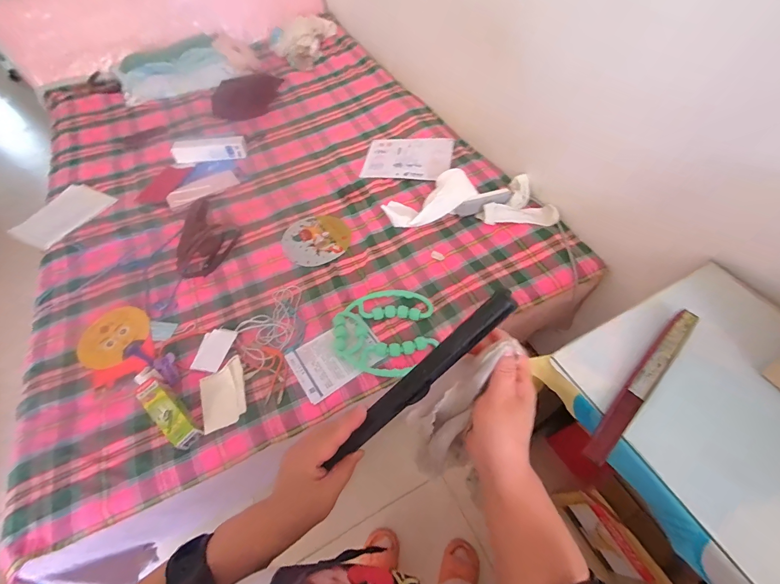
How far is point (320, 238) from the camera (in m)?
1.063
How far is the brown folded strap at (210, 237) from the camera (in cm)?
107.8
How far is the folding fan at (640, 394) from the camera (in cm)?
54.3
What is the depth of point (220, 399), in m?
0.772
